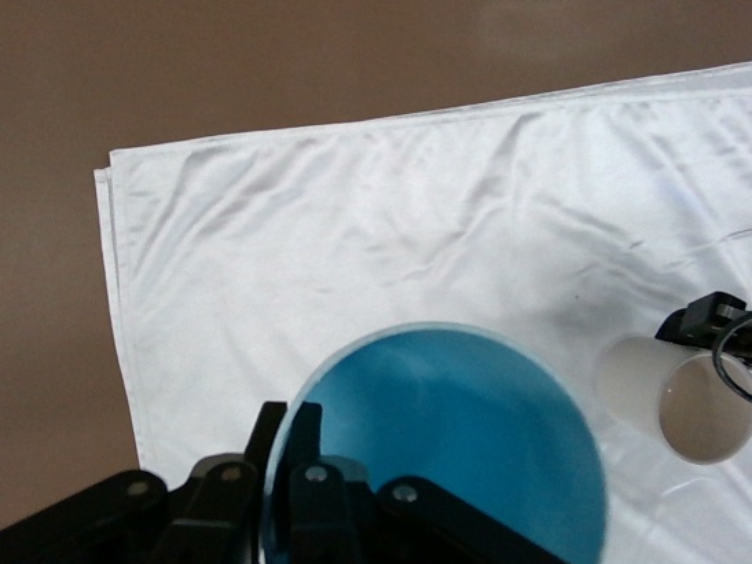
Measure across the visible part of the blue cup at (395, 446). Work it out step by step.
Real span ≈ 8.5 cm
Opposite edges: (273, 447), (595, 446)
Apparent span = sqrt((595 - 273)^2 + (447 - 446)^2) = 322 px
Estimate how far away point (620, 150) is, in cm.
53.1
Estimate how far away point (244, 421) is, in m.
0.500
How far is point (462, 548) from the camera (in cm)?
9.3
